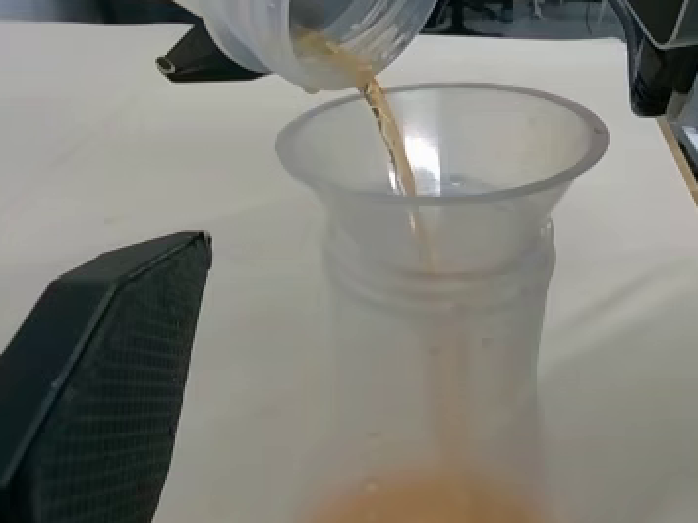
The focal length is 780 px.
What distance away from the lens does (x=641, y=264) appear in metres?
0.345

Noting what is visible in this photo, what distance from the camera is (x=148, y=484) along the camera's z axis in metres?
0.079

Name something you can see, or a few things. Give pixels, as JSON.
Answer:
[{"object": "funnel", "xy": [443, 148]}, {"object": "orange liquid", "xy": [394, 152]}]

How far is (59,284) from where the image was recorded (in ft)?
0.262

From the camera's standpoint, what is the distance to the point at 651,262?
347mm

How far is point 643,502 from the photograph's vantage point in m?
0.226

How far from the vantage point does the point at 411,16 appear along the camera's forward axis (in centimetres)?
15.0

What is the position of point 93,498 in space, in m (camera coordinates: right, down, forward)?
(-0.021, 0.020, 0.068)

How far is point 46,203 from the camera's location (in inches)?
16.28

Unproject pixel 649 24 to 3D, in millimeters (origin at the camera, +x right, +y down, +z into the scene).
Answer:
(58, -46, 143)

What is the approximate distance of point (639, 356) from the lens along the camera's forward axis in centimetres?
28.9
